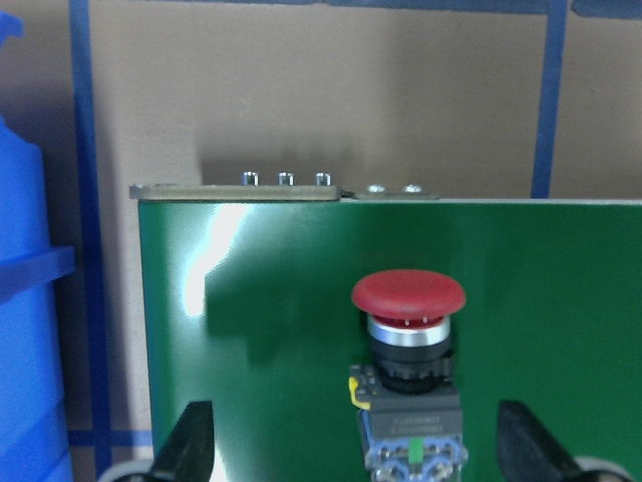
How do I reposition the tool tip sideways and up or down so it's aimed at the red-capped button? right: 0.6 inches and up: 1.4 inches
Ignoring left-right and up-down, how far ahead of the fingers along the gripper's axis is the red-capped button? 0.8 inches
